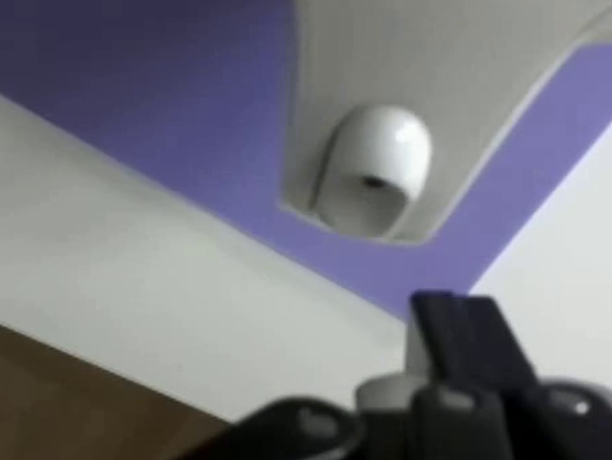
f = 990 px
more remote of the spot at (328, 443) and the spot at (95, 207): The spot at (95, 207)
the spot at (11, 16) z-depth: 33.9 centimeters
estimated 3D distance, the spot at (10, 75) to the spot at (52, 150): 3.1 centimeters
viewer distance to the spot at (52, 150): 36.3 centimeters
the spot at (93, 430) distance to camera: 135.8 centimeters
